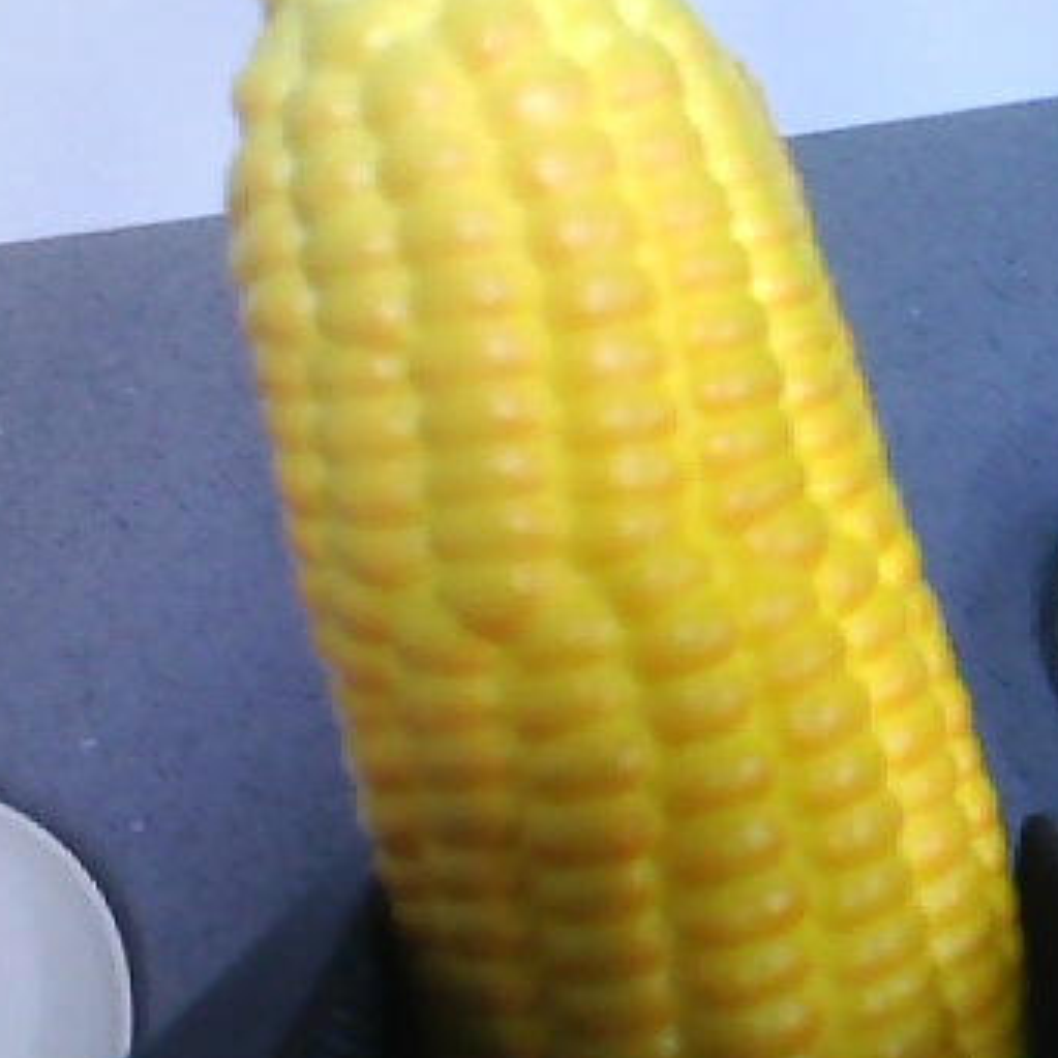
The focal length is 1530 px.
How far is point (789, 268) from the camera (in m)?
0.10
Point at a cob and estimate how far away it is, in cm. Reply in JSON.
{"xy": [681, 817], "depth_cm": 9.3}
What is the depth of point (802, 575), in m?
0.10
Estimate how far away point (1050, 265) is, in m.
0.71
